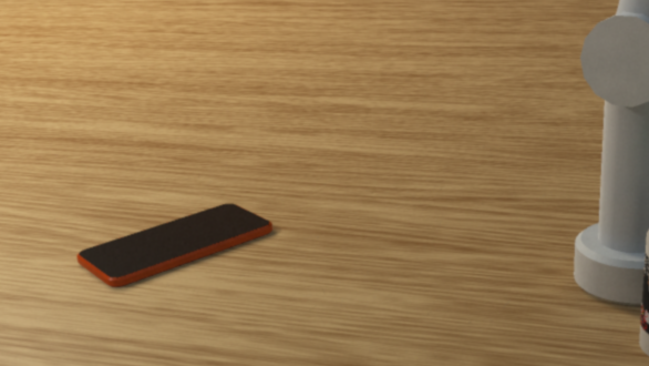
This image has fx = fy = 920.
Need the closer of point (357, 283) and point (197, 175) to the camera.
point (357, 283)
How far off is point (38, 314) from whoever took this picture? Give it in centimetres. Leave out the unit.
69.3
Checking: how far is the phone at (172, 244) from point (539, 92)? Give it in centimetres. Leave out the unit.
58.2
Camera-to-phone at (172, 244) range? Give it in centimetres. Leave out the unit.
77.6
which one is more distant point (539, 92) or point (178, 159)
point (539, 92)
